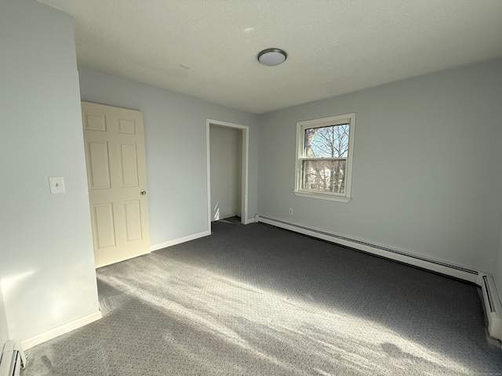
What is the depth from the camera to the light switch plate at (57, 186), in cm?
151.9
